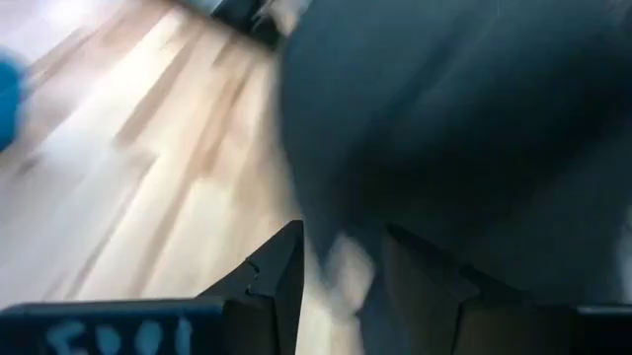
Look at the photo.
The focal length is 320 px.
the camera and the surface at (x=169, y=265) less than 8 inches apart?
No

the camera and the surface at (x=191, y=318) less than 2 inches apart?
Yes

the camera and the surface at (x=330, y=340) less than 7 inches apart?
No

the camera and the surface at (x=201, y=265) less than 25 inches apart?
Yes

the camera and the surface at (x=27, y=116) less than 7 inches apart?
No

